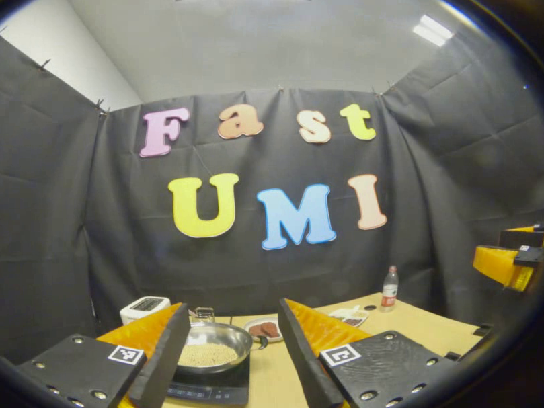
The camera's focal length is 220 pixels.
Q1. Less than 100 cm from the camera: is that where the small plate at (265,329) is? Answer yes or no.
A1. yes

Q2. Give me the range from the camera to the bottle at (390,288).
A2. about 69.9 cm

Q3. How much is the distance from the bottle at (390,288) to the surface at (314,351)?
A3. about 82.8 cm

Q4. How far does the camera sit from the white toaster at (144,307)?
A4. about 58.3 cm

